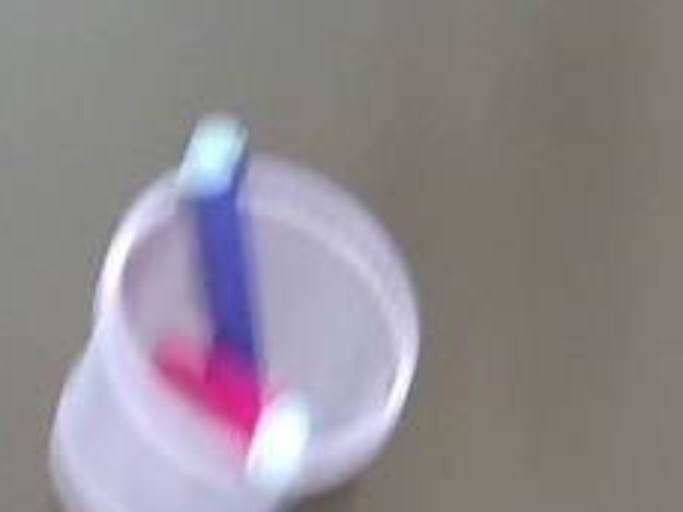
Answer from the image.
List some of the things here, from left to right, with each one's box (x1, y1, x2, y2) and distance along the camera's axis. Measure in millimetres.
1. pink marker: [153, 335, 309, 491], 316 mm
2. blue marker: [180, 114, 261, 374], 276 mm

